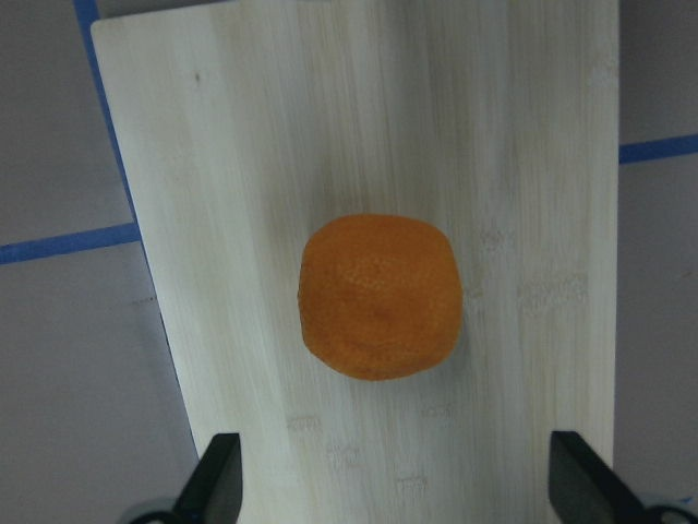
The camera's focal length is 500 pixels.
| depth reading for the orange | 19.2 centimeters |
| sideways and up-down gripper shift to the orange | left by 0.2 centimeters, up by 4.4 centimeters |
